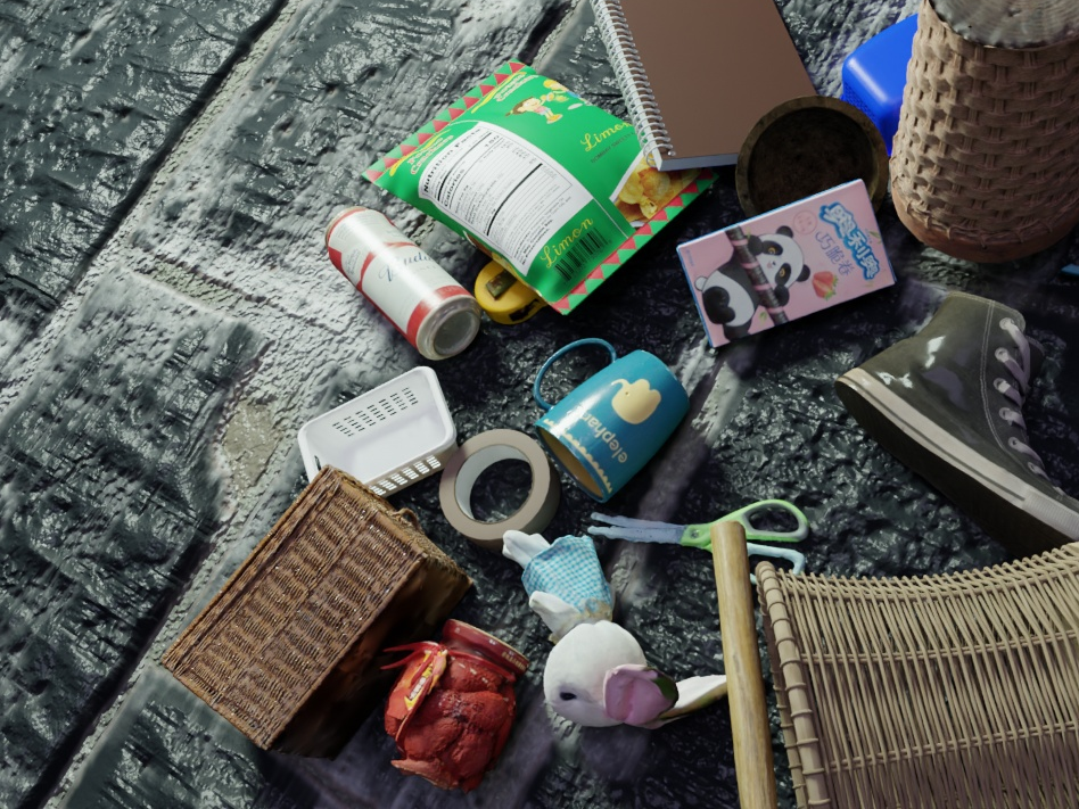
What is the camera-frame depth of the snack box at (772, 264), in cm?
83.1
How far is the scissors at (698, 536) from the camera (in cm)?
79.7
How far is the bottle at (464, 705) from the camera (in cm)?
74.9
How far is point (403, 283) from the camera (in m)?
0.90
